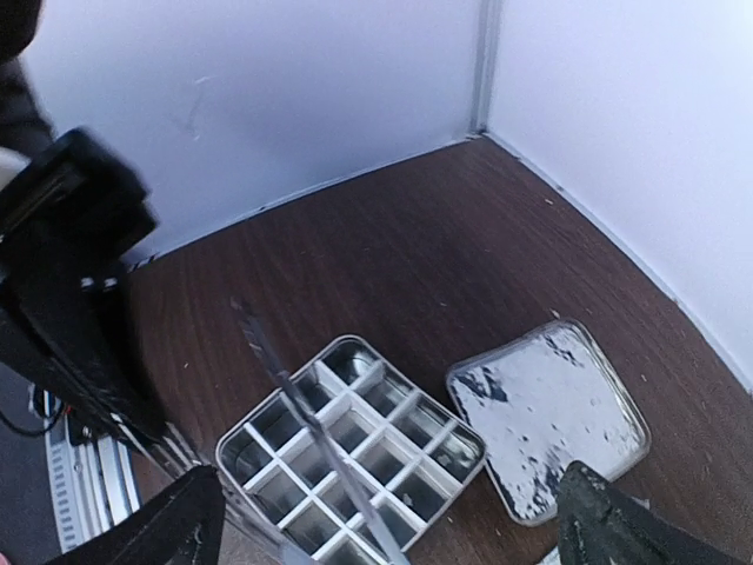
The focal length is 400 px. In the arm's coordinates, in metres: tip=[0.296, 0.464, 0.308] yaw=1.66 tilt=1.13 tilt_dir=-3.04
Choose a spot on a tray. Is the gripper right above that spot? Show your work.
Tray: at (412, 452)
Where the gripper would land: (398, 545)
Offset right in the image ≈ 0.013 m
Offset up in the image ≈ 0.081 m
Image right, in the arm's axes = (cos(yaw), sin(yaw)) = (cos(1.66), sin(1.66)) = (-0.089, 0.996)
Image up, in the arm's axes = (-sin(yaw), cos(yaw)) = (-0.996, -0.089)
Move = offset right · image right + offset up · image up = 0.013 · (-0.089, 0.996) + 0.081 · (-0.996, -0.089) = (-0.082, 0.006) m
New position = tip + move = (0.296, 0.464) + (-0.082, 0.006) = (0.214, 0.470) m
Length of the move = √((-0.082)² + 0.006²) = 0.082 m
Lined up (within 0.02 m)? 0.082 ≥ 0.02, so no
